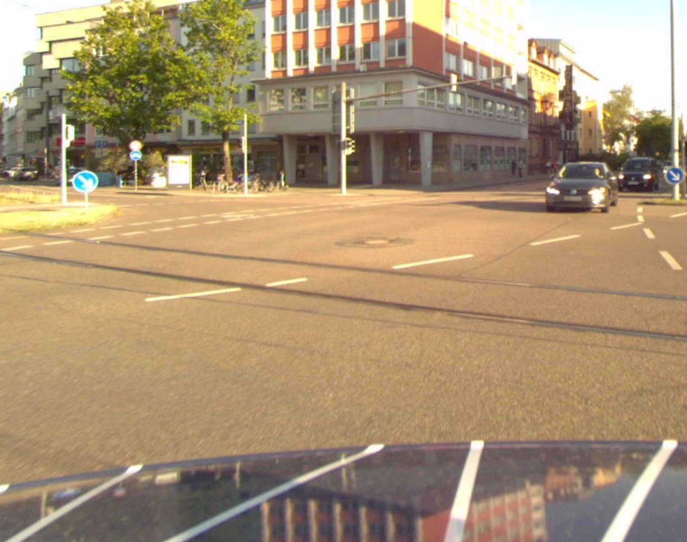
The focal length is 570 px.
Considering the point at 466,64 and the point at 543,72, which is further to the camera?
the point at 543,72

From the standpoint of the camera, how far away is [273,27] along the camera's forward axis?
4398 cm

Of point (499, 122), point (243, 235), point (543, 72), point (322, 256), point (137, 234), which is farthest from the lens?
point (543, 72)

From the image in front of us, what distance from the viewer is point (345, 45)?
40.4m

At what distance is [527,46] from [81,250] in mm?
55469

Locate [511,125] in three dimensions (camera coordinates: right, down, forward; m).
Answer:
(16.55, -13.95, 52.94)

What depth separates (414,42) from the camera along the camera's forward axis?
37192mm

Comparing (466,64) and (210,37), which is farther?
(466,64)

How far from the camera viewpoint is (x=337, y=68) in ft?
134

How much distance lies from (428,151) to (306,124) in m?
9.55

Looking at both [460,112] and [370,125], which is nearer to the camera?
[370,125]

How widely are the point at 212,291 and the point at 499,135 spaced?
4782cm

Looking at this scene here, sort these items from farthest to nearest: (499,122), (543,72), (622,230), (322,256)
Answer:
1. (543,72)
2. (499,122)
3. (622,230)
4. (322,256)

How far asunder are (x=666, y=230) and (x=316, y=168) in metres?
42.4

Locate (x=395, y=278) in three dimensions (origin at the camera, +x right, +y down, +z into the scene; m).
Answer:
(0.80, 0.10, 8.34)

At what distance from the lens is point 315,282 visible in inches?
326

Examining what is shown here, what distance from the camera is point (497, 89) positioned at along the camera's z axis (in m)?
47.3

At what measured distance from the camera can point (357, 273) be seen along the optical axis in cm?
880

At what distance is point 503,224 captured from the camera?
43.7ft

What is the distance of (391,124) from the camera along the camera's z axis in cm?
3867

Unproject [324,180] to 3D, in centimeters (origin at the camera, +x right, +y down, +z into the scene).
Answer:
(-132, -770, 4964)

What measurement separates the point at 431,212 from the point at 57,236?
30.2ft

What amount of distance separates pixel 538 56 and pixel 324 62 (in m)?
33.8
